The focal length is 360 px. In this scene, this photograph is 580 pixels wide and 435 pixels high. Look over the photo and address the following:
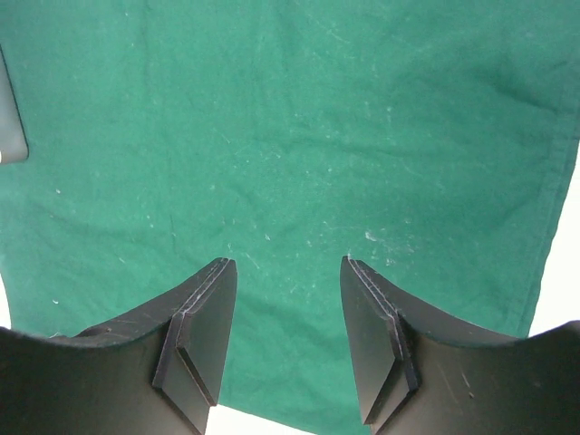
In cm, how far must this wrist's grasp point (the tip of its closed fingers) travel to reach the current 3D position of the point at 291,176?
14.5

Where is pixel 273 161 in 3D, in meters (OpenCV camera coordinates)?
(-0.012, -0.044, 0.286)

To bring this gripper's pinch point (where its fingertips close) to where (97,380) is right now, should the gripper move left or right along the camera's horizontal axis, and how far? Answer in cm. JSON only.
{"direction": "left", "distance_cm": 2.3}

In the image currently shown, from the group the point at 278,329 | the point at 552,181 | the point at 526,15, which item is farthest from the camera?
the point at 278,329

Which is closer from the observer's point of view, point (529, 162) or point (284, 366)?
point (529, 162)

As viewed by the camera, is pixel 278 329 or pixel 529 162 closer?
pixel 529 162

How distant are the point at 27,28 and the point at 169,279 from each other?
0.886 ft

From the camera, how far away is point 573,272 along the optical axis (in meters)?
0.236

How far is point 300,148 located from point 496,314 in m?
0.191

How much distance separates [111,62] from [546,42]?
323 millimetres

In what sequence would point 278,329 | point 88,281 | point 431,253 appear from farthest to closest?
point 88,281 → point 278,329 → point 431,253

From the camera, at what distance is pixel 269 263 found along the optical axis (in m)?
0.317

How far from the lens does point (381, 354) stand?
88 millimetres

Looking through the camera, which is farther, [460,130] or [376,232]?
[376,232]

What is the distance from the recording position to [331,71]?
0.249 meters

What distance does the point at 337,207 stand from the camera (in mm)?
280

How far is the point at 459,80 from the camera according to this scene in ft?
0.735

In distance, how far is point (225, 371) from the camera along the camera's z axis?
380mm

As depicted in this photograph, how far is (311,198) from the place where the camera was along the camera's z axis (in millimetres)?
285

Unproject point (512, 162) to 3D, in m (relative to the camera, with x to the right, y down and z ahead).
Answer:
(0.144, -0.035, 0.227)

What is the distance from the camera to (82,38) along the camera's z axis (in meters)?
0.311

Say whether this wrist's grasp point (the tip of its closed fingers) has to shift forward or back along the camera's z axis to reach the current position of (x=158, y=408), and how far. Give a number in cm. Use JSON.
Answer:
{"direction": "back", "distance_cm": 8.2}

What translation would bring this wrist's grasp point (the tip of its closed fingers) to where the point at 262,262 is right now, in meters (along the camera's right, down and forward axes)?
(-0.020, 0.022, 0.170)

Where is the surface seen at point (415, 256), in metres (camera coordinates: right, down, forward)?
(0.096, 0.030, 0.270)

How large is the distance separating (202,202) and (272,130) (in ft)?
0.314

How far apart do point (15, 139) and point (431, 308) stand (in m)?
0.433

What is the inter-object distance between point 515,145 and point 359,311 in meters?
0.181
